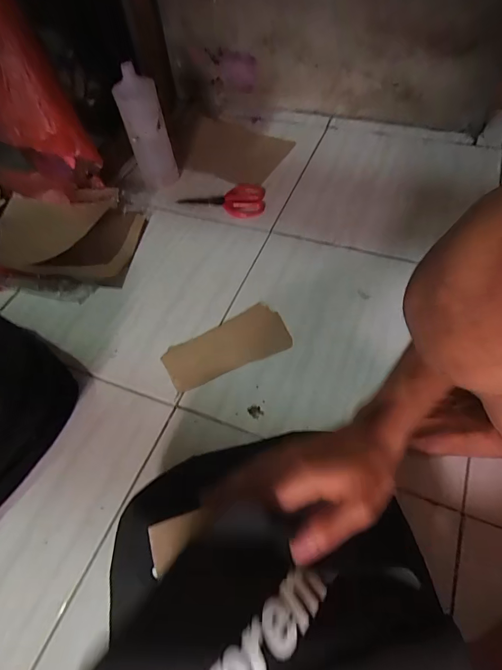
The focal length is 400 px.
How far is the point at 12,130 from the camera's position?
27.97 inches

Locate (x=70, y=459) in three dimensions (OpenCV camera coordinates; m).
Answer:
(-0.248, 0.171, 0.547)

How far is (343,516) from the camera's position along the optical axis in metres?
0.316

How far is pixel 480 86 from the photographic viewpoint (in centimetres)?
99.4

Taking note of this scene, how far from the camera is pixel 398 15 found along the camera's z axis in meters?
0.759

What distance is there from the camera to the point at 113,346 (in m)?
0.671

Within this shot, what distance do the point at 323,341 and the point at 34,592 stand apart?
19.74 inches

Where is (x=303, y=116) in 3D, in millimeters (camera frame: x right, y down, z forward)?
(138, -572, 1045)

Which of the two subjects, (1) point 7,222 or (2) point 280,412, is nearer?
(2) point 280,412

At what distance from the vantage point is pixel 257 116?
3.673 ft

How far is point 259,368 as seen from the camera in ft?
2.019

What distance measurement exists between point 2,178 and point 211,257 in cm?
53.0

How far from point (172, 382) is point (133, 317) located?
0.522 feet

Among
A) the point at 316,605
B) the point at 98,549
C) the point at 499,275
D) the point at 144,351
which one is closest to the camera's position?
the point at 499,275

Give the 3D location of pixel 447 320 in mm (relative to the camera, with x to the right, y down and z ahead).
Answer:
(85, -6, 172)

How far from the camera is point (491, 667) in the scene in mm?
373

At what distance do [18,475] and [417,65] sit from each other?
43.07 inches

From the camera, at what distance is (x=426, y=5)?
777 mm

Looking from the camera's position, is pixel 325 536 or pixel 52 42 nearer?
pixel 325 536

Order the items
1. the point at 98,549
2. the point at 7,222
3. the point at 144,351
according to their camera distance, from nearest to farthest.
1. the point at 98,549
2. the point at 144,351
3. the point at 7,222

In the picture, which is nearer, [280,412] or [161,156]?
[280,412]

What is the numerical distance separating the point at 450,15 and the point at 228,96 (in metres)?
0.536

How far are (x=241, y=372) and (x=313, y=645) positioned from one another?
35.8 cm
